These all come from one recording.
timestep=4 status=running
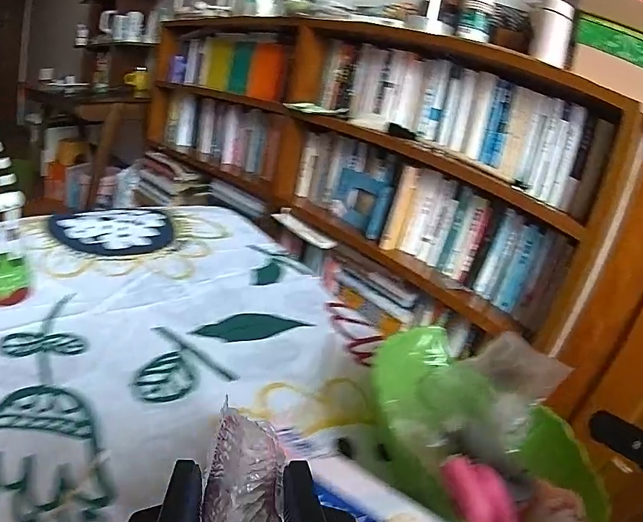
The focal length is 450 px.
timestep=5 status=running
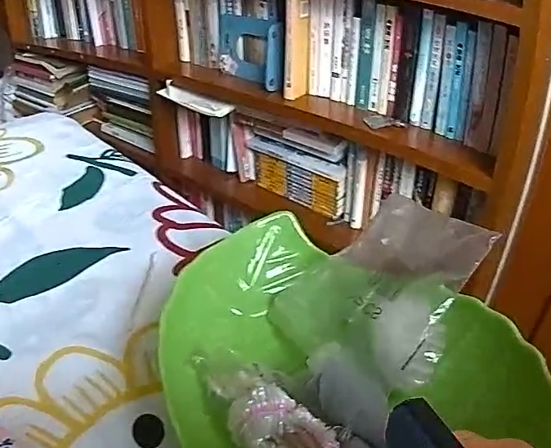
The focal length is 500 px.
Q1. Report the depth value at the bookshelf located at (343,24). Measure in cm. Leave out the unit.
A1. 83.4

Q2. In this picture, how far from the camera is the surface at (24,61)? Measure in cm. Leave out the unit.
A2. 147.0

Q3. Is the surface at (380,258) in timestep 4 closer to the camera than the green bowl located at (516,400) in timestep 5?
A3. No.

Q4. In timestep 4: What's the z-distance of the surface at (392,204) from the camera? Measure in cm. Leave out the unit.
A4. 102.4

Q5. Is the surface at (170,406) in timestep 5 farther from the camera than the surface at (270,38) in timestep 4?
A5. No.

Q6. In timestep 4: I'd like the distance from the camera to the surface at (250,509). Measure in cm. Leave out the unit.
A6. 11.1

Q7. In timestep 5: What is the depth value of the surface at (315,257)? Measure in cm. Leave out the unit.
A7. 29.6

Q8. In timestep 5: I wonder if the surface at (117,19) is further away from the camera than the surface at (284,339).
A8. Yes.

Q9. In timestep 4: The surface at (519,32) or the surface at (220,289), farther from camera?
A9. surface at (519,32)

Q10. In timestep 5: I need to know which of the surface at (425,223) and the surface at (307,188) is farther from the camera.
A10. surface at (307,188)

